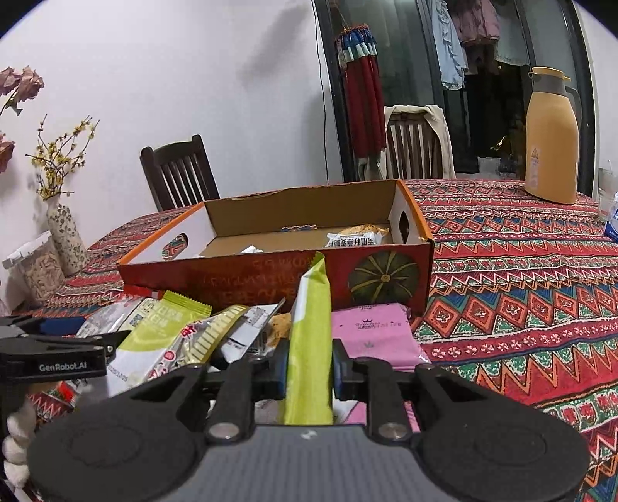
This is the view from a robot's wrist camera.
I'd like the distance from the camera to the spot at column 453, row 170. (Unit: m) Return JSON. Answer: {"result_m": 1.5}
Give the depth of the spot at column 522, row 94 relative to the camera. (Unit: m) Return JSON. Answer: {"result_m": 2.4}
Depth to the spot at column 488, row 141, please. (Unit: m) Return JSON. Answer: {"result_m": 2.9}
Which is farther away in this picture, the spot at column 409, row 137 or the spot at column 370, row 208? Return JSON. Answer: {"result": "spot at column 409, row 137"}
